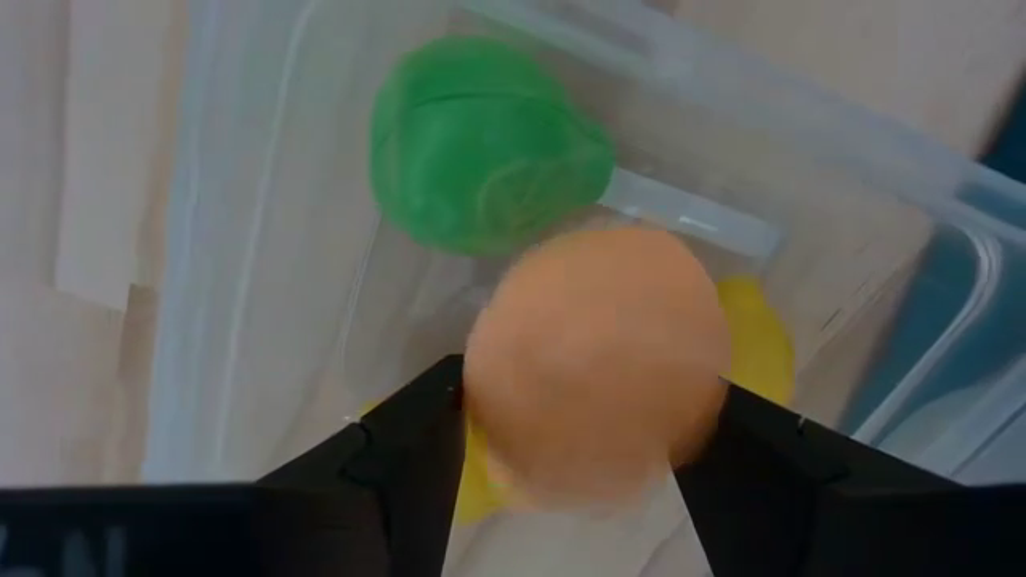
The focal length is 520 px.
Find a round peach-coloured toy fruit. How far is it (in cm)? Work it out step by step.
Position in the image: (600, 342)
Opposite edges: (589, 231), (605, 503)
Apparent size = sqrt((605 - 589)^2 + (503 - 231)^2) = 272 px
Physical size: about 4.5 cm
Depth = focal length * physical size / apparent size = 520 * 4.5 / 272 = 8.6 cm
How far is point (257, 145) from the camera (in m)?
0.149
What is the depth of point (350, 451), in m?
0.066
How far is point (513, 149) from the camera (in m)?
0.105
